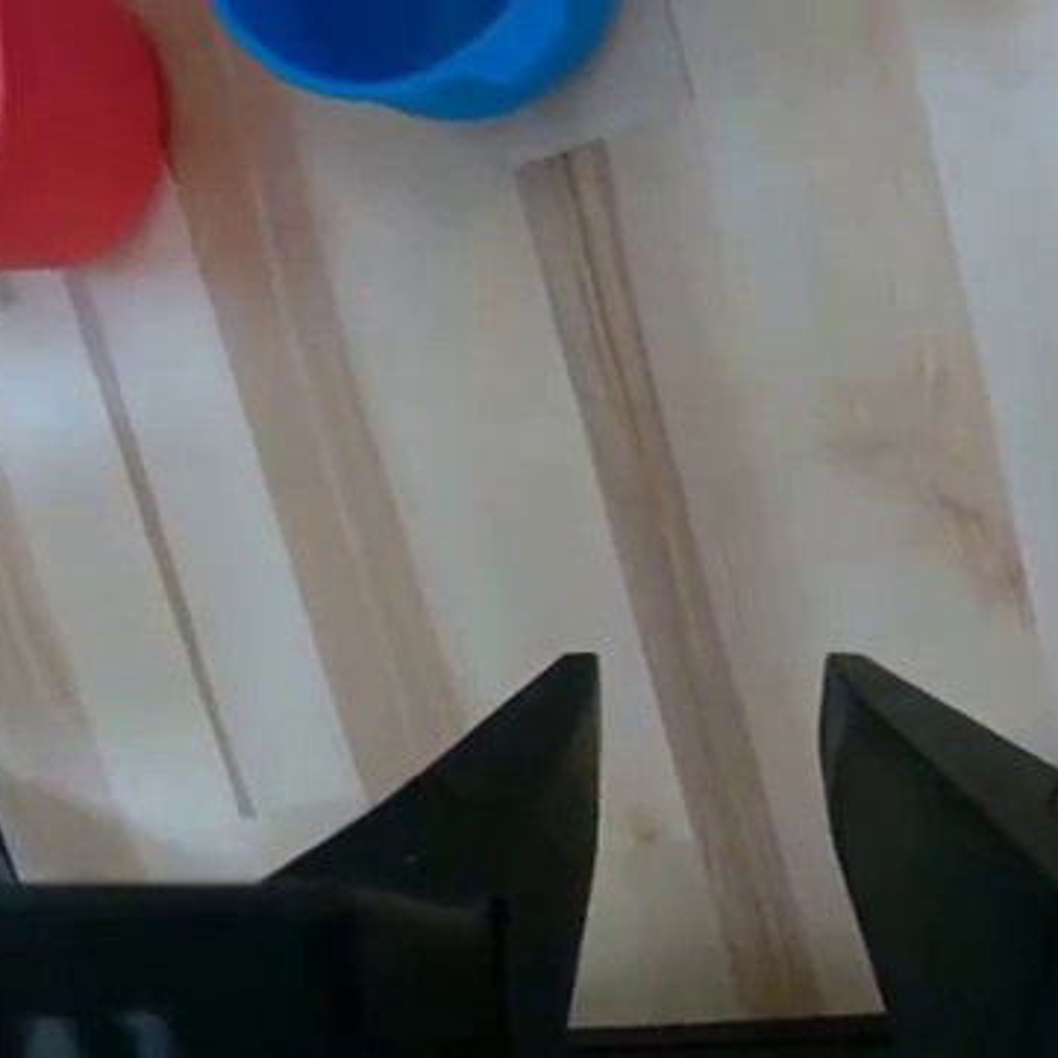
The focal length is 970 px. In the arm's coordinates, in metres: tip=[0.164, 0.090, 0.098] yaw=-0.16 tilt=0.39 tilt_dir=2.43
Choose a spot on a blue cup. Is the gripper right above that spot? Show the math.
Blue cup: pixel (368, 60)
Where the gripper would land: (842, 553)
Gap right in the image: about -0.093 m
Gap up in the image: about 0.099 m
Image right, in the arm's axes = (cos(yaw), sin(yaw)) = (cos(-0.16), sin(-0.16)) = (0.987, -0.159)
Image up, in the arm's axes = (-sin(yaw), cos(yaw)) = (0.159, 0.987)
Move = gap right * image right + gap up * image up = -0.093 * (0.987, -0.159) + 0.099 * (0.159, 0.987) = (-0.076, 0.113) m
Goal = tip + move = (0.164, 0.090) + (-0.076, 0.113) = (0.088, 0.203) m
Distance to move = sqrt((-0.076)^2 + 0.113^2) = 0.136 m
Lined up (within 0.02 m)? 0.136 >= 0.02, so no
